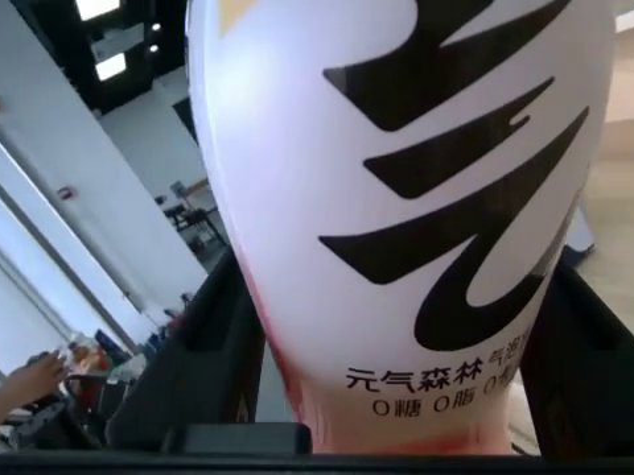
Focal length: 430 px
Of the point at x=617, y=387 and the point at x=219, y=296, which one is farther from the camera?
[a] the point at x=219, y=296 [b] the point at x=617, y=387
a
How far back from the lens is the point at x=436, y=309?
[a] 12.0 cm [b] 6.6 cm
b
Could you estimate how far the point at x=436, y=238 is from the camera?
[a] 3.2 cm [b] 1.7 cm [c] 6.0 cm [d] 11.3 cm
c
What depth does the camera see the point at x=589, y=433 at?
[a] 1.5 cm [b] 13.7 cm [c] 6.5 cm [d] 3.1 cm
c
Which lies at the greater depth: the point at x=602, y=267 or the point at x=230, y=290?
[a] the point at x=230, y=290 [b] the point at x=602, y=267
b
